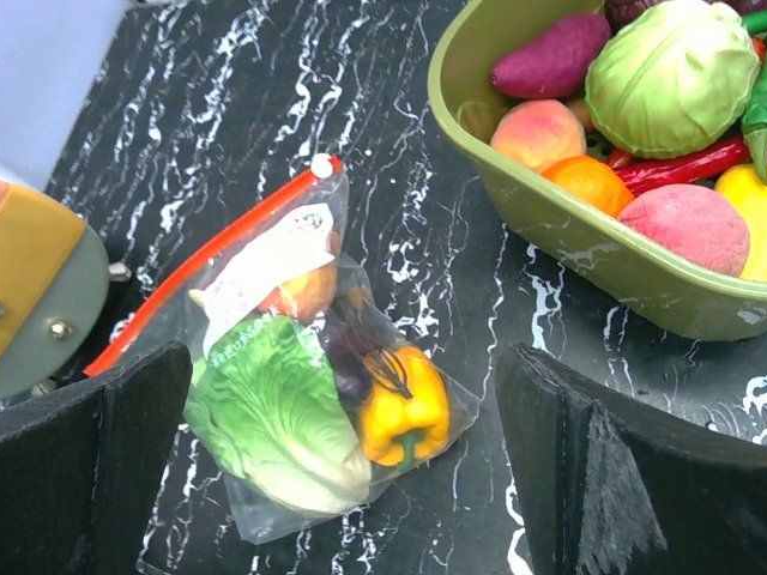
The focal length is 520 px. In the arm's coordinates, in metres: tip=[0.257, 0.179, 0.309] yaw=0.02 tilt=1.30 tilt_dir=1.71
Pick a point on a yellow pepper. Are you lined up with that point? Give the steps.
Yellow pepper: at (405, 407)
Going straight down, the gripper lands at: (505, 450)
Offset right in the image: about -0.054 m
Offset up in the image: about 0.024 m
Image right, in the arm's axes = (cos(yaw), sin(yaw)) = (cos(0.02), sin(0.02)) = (1.000, 0.020)
Image up, in the arm's axes = (-sin(yaw), cos(yaw)) = (-0.020, 1.000)
Move = offset right * image right + offset up * image up = -0.054 * (1.000, 0.020) + 0.024 * (-0.020, 1.000) = (-0.054, 0.023) m
New position = tip + move = (0.257, 0.179) + (-0.054, 0.023) = (0.203, 0.202) m
Distance to move = sqrt((-0.054)^2 + 0.023^2) = 0.059 m
Lined up (within 0.02 m)? 0.059 >= 0.02, so no
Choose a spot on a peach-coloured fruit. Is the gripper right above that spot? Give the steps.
Peach-coloured fruit: at (539, 131)
Going straight down, the gripper lands at: (505, 450)
Offset right in the image: about 0.064 m
Offset up in the image: about 0.212 m
Image right, in the arm's axes = (cos(yaw), sin(yaw)) = (cos(0.02), sin(0.02)) = (1.000, 0.020)
Image up, in the arm's axes = (-sin(yaw), cos(yaw)) = (-0.020, 1.000)
Move = offset right * image right + offset up * image up = 0.064 * (1.000, 0.020) + 0.212 * (-0.020, 1.000) = (0.060, 0.213) m
New position = tip + move = (0.257, 0.179) + (0.060, 0.213) = (0.317, 0.392) m
Distance to move = sqrt(0.060^2 + 0.213^2) = 0.221 m
Lined up (within 0.02 m)? 0.221 >= 0.02, so no
